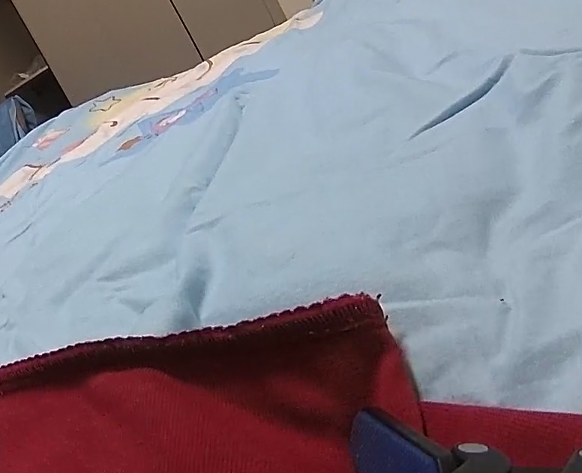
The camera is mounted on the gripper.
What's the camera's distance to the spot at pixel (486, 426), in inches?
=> 5 inches
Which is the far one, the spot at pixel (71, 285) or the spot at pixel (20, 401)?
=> The spot at pixel (71, 285)
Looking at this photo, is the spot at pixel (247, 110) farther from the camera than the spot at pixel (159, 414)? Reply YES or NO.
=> YES
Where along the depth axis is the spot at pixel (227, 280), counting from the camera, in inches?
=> 10 inches
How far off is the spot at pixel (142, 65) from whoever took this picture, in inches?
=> 113 inches
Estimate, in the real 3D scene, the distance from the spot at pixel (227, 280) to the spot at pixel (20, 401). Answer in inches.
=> 4 inches
